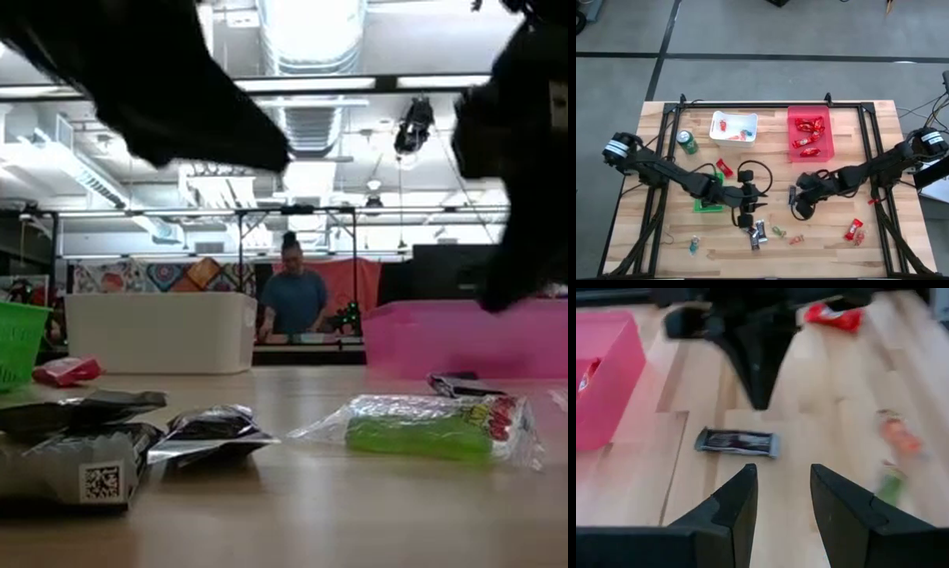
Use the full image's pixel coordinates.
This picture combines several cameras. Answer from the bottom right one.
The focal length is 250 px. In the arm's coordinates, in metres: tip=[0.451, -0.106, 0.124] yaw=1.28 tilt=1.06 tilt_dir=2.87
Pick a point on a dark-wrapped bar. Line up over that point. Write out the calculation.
Dark-wrapped bar: pixel (737, 442)
Going straight down, the gripper lands at: (779, 553)
Gap right in the image ≈ -0.040 m
Gap up in the image ≈ 0.107 m
Image right, in the arm's axes = (cos(yaw), sin(yaw)) = (cos(1.28), sin(1.28)) = (0.287, 0.958)
Image up, in the arm's axes = (-sin(yaw), cos(yaw)) = (-0.958, 0.287)
Move = gap right × image right + gap up × image up = -0.040 × (0.287, 0.958) + 0.107 × (-0.958, 0.287) = (-0.114, -0.008) m
New position = tip + move = (0.451, -0.106) + (-0.114, -0.008) = (0.337, -0.114) m
Distance to move = √((-0.114)² + (-0.008)²) = 0.114 m
Lined up before moving (within 0.02 m)? 0.114 ≥ 0.02, so no
